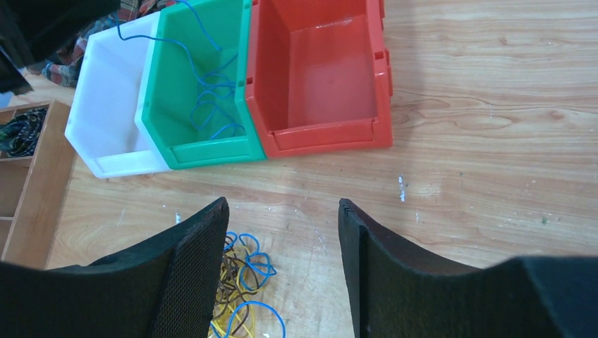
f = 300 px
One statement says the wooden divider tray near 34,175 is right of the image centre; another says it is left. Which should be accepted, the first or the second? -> the second
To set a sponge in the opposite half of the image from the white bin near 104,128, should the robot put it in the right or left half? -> right
